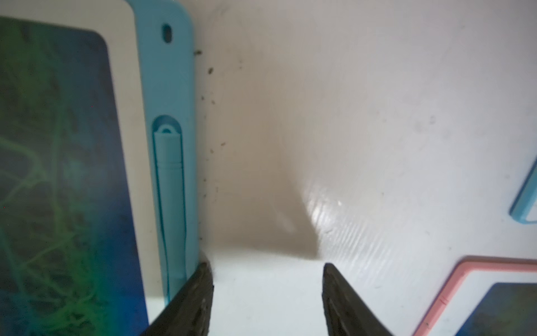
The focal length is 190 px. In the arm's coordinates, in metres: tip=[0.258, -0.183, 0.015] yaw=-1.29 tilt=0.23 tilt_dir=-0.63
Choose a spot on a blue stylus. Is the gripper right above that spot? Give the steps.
Blue stylus: at (169, 203)
Where the gripper would land: (265, 264)
Gap right in the picture ≈ -0.041 m
Gap up in the picture ≈ 0.040 m
Picture right, in the arm's axes = (cos(yaw), sin(yaw)) = (cos(-1.29), sin(-1.29)) = (0.277, -0.961)
Picture up, in the arm's axes = (-sin(yaw), cos(yaw)) = (0.961, 0.277)
Move = gap right × picture right + gap up × picture up = -0.041 × (0.277, -0.961) + 0.040 × (0.961, 0.277) = (0.027, 0.050) m
Goal = tip + move = (0.258, -0.183) + (0.027, 0.050) = (0.285, -0.133) m
Distance to move = √(0.027² + 0.050²) = 0.057 m
Lined up (within 0.02 m)? 0.057 ≥ 0.02, so no
